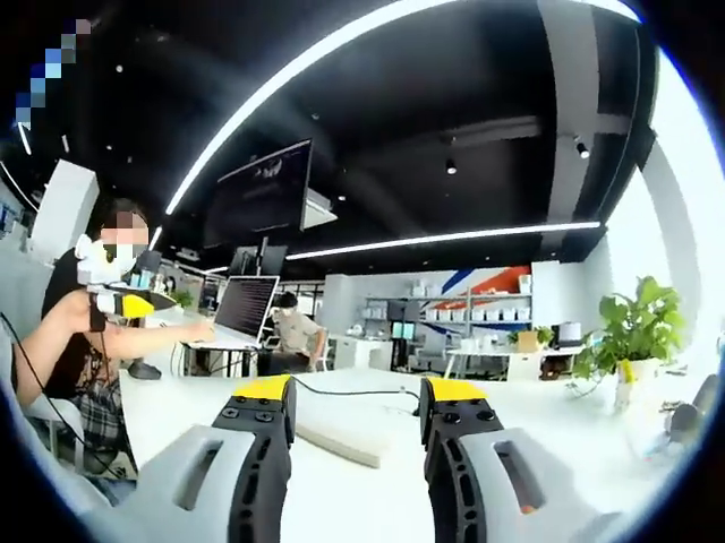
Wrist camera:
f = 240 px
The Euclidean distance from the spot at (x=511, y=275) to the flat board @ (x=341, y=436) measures 512 cm.
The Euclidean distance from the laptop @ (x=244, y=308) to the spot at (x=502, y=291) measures 488 cm.
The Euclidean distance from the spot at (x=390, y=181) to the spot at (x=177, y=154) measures 318 cm.
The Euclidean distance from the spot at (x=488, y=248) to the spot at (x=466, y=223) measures 105 cm.
